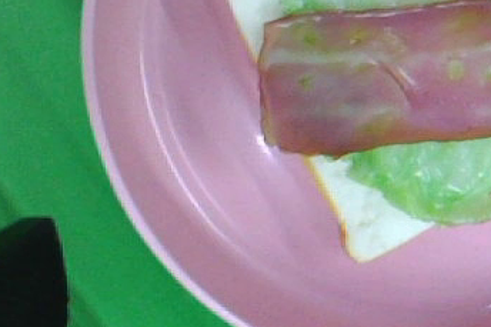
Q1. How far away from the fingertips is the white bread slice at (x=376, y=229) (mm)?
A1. 109

